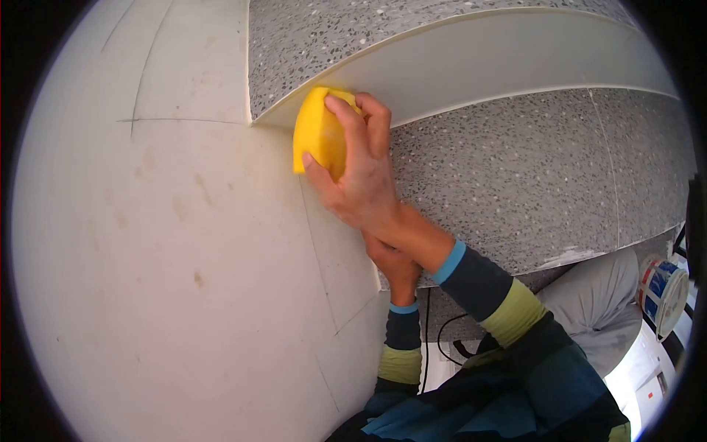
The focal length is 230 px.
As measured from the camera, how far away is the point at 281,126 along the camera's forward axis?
24.4 cm

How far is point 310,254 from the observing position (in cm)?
27.8

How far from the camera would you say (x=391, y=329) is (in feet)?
1.211

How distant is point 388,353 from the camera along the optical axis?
35.2cm

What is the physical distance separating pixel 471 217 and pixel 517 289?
0.135 m

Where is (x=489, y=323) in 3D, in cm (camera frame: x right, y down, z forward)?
(16.2, 11.3, 22.8)

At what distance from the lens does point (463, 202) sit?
0.313m

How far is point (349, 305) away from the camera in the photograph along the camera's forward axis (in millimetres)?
328

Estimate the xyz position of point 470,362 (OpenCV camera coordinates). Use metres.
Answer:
(0.236, 0.275, 0.373)

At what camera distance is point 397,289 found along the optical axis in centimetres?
34.0

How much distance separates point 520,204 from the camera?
10.57 inches

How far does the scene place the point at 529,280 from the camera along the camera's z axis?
448 millimetres

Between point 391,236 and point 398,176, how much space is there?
154mm

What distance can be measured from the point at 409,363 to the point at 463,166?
336mm

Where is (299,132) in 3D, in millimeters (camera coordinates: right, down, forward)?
(-59, -100, 208)
